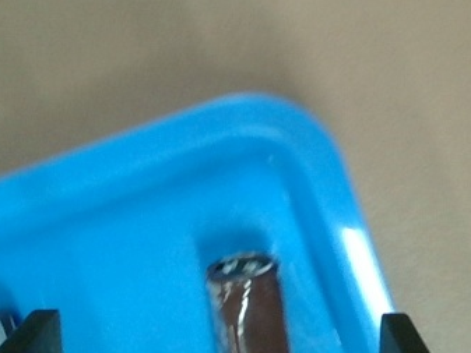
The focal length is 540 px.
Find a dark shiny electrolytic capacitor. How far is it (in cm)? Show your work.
Location: (253, 342)
Edges: (218, 346), (287, 335)
Size in the image = √((287 - 218)² + (346 - 335)²) = 70 px
True size ≈ 2.8 cm
Distance from the camera = focal length · true size / size in the image = 540 · 2.8 / 70 = 21.6 cm
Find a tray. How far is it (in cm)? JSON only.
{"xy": [126, 216], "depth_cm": 22.7}
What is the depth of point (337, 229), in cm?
20.0
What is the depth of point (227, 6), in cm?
21.9
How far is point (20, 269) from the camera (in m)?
0.229
